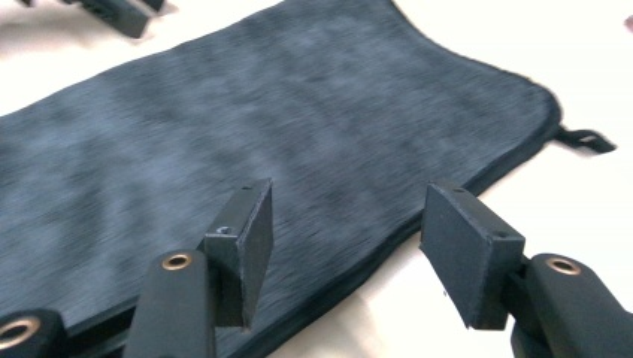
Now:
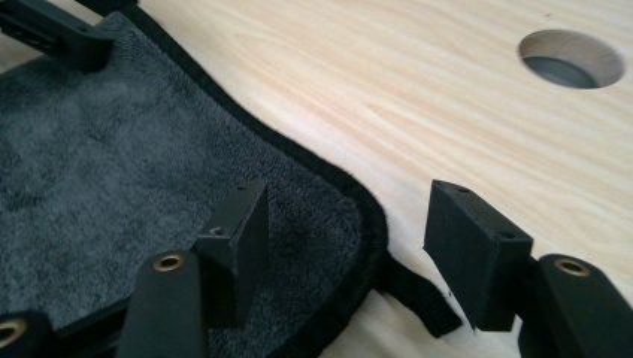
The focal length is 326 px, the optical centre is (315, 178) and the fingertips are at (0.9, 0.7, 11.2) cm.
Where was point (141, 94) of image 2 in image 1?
[365, 26]
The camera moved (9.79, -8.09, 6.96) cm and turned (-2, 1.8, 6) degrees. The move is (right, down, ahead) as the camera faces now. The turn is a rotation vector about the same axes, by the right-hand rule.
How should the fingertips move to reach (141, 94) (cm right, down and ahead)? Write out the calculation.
Match in image 1: (365, 26)
Lens distortion: small
Corrected for the turn = (365, 26) rotated by (2, -1.8, -6) degrees = (338, 9)
Shift in x = 338 - 141 = 197 px
Pixels from centre = 338 - 315 = 23 px
Depth = (focal length × move right - pixels from centre × move ahead) / shift = (326 × 9.79 - 23 × 6.96) / 197 = (3191.54 - 160.08) / 197 = 3031.46 / 197 = 15.4 cm
Right of the camera = (x - centre x) × depth / focal length = (141 - 315) × 15.4 / 326 = -8.2 cm
Down from the camera = (y - centre y) × depth / focal length = (94 - 178) × 15.4 / 326 = -4.0 cm
Offset = (right, down, depth) - fingertips = (-8.2, -4.0, 15.4) - (0.9, 0.7, 11.2) = (-9.1, -4.7, 4.2) cm
Is that point where the fingertips would close? no
